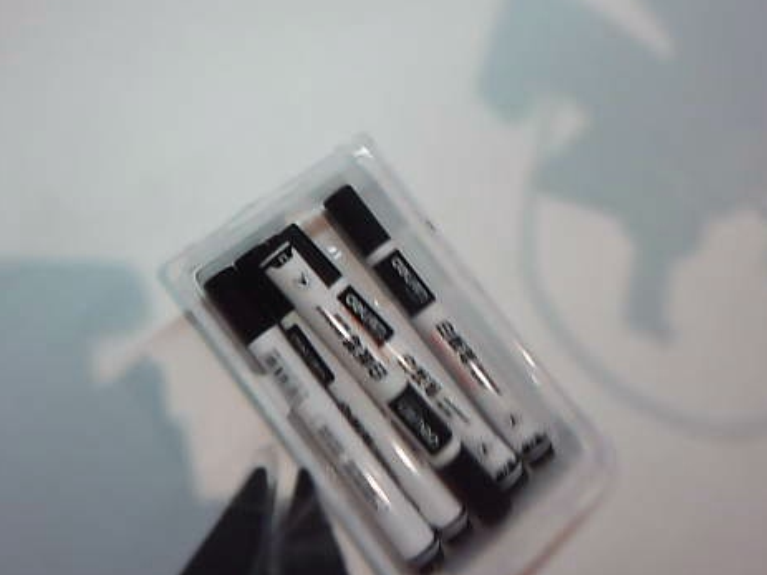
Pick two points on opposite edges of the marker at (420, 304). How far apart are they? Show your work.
True size: about 14.1 cm
Endpoints: (334, 195), (544, 461)
Size in pixels = sqrt((544 - 334)^2 + (461 - 195)^2) = 339 px
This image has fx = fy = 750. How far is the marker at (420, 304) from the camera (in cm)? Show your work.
Distance = focal length * true size / size in pixels = 750 * 14.1 / 339 = 31.2 cm
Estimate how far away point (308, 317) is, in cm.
30.3
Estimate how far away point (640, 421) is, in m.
0.338
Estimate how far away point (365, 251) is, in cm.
32.1
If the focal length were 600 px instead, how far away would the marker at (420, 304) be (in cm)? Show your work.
Distance = focal length * true size / size in pixels = 600 * 14.1 / 339 = 25.0 cm
